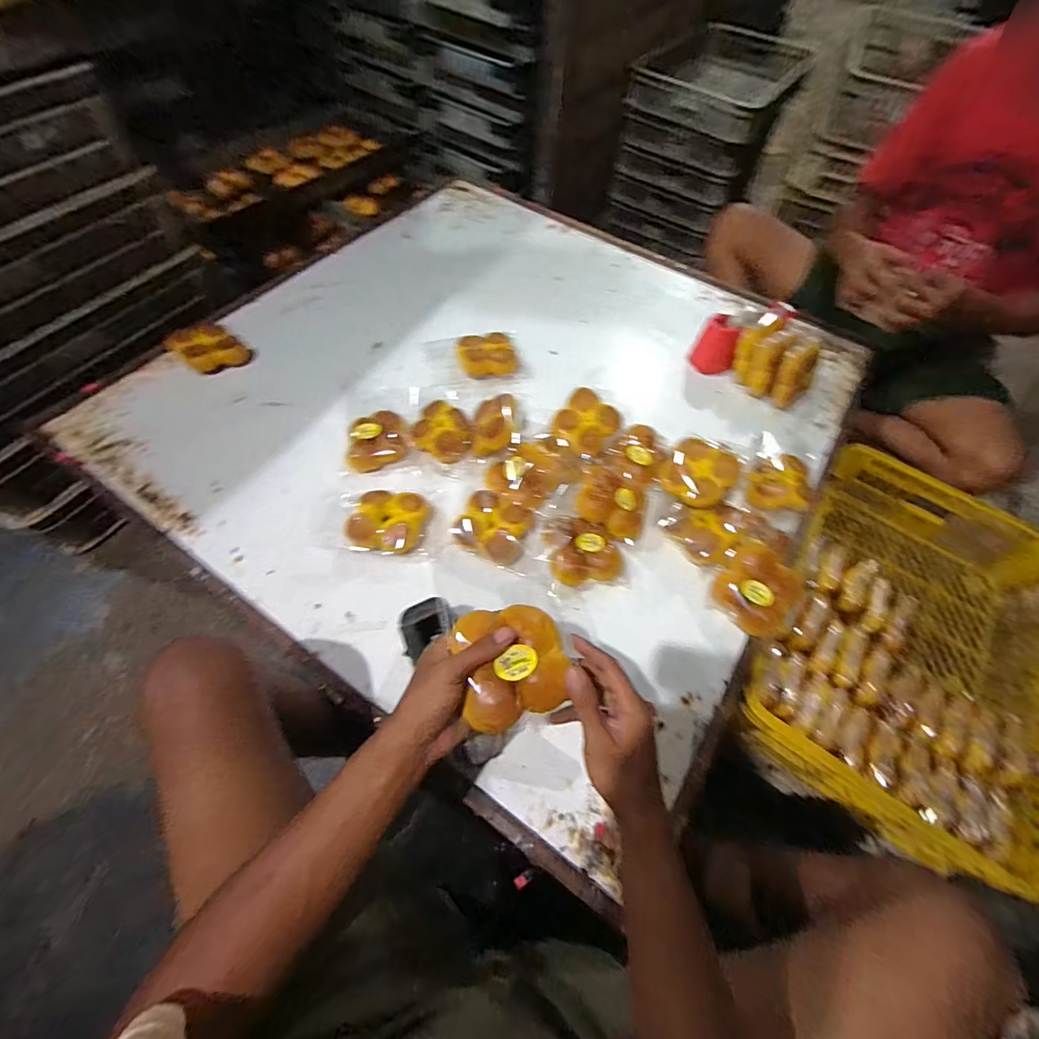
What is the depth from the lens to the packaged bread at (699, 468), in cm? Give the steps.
Edges: (666, 459), (732, 490)
Real size across the line of sight ≈ 11.8 cm
Apparent size = sqrt((732 - 666)^2 + (490 - 459)^2) = 73 px
Focal length ≈ 440 px
Depth = focal length * real size / apparent size = 440 * 11.8 / 73 = 71.1 cm
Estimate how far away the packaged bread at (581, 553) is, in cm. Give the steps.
Edges: (548, 559), (623, 559)
Real size across the line of sight ≈ 12.0 cm
Apparent size = 623 - 548 = 75 px
Depth = focal length * real size / apparent size = 440 * 12.0 / 75 = 70.4 cm
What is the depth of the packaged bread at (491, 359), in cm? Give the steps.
Edges: (456, 356), (518, 356)
Real size across the line of sight ≈ 12.5 cm
Apparent size = 518 - 456 = 62 px
Depth = focal length * real size / apparent size = 440 * 12.5 / 62 = 88.7 cm
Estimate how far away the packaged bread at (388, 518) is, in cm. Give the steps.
Edges: (345, 522), (429, 522)
Real size across the line of sight ≈ 13.5 cm
Apparent size = 429 - 345 = 84 px
Depth = focal length * real size / apparent size = 440 * 13.5 / 84 = 70.7 cm
